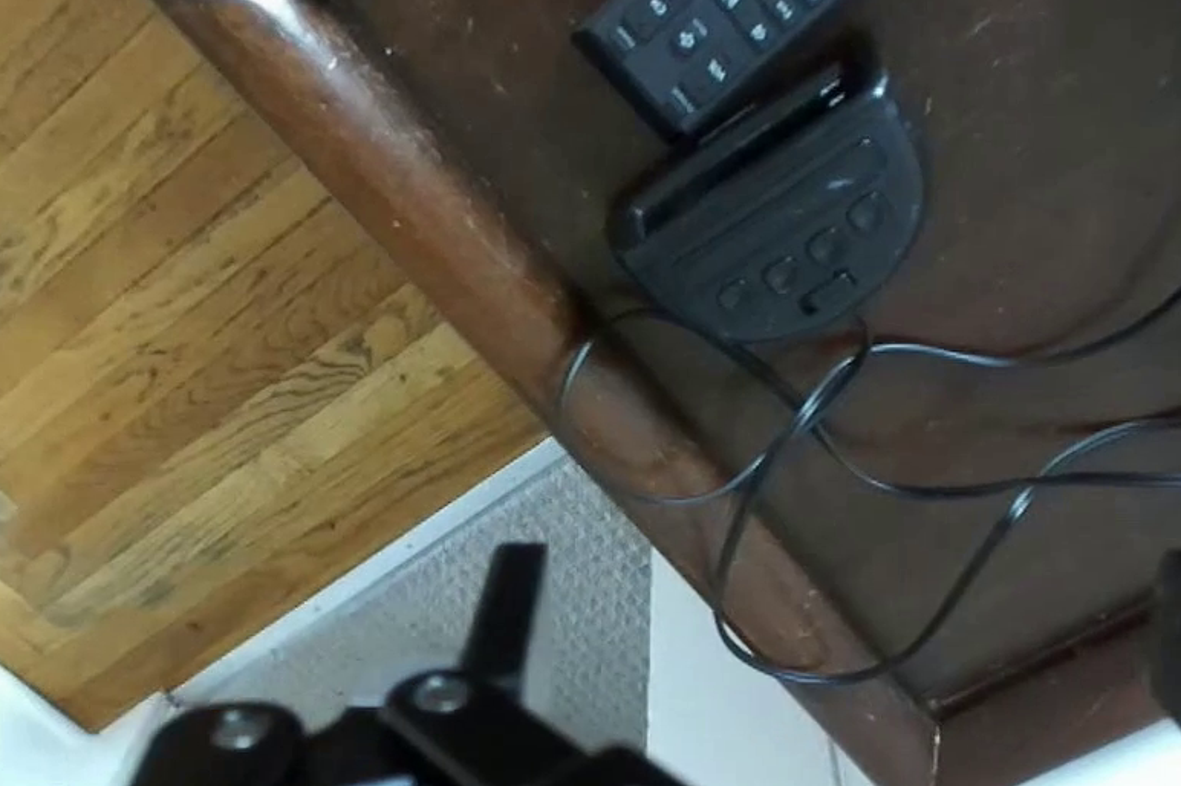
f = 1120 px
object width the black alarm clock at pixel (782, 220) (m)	0.089
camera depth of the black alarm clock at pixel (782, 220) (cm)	33.0
